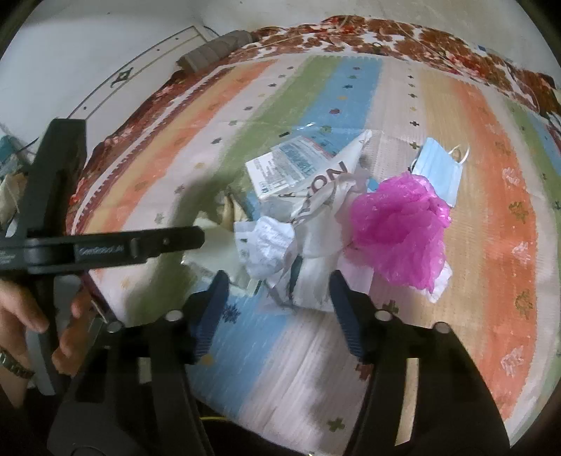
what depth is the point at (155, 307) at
It's about 23.1 centimeters away.
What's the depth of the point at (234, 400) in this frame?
Estimated at 15.4 centimeters.
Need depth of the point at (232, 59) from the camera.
73.9 centimeters.
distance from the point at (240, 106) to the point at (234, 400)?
Roughly 52.0 centimeters.
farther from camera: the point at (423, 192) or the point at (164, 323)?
That's the point at (423, 192).
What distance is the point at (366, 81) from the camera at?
38.0 centimeters.
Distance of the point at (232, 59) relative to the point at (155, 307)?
97.5 centimeters
